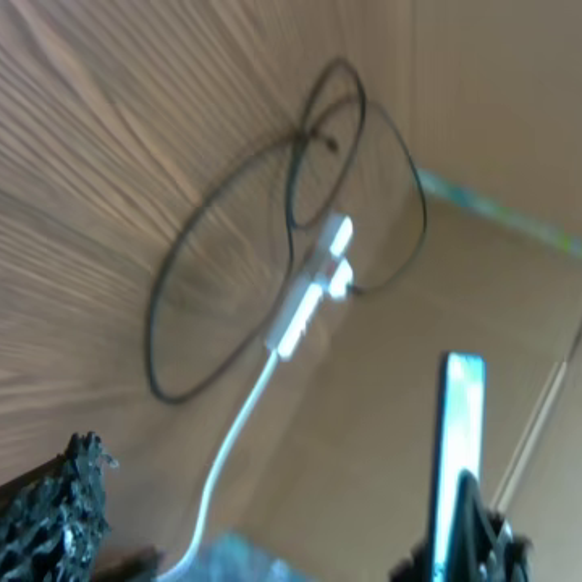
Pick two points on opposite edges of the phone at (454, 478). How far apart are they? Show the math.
Actual size: about 13.0 cm
Edge pixels: (450, 545), (464, 354)
Size in pixels = sqrt((464 - 450)^2 + (545 - 354)^2) = 192 px
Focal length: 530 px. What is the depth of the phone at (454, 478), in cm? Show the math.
Distance = focal length * actual size / size in pixels = 530 * 13.0 / 192 = 35.9 cm
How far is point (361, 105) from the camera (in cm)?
63.9
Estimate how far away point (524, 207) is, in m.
1.05
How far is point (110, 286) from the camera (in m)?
0.35
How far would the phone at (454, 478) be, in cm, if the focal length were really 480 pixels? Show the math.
Distance = focal length * actual size / size in pixels = 480 * 13.0 / 192 = 32.5 cm
